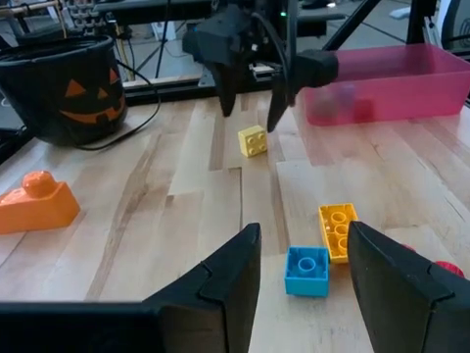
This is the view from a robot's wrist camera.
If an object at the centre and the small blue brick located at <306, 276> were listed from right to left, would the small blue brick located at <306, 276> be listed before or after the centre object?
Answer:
before
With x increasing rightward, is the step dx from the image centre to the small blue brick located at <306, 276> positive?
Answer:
yes
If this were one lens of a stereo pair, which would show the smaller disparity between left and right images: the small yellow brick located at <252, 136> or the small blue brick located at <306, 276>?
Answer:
the small yellow brick
